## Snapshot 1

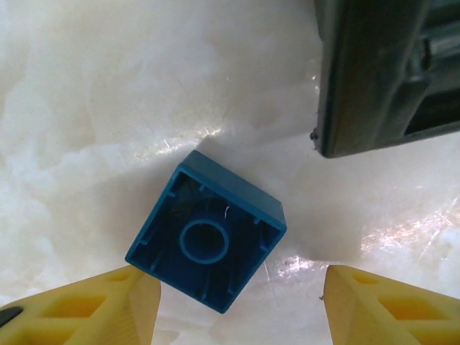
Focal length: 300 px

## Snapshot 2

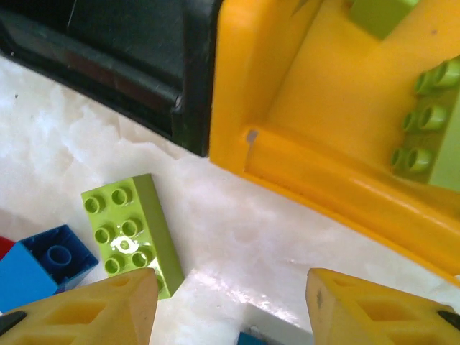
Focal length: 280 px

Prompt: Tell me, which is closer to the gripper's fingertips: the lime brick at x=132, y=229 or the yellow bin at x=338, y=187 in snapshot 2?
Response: The yellow bin

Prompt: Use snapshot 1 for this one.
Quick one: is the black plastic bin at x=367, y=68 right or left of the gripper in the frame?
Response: Right

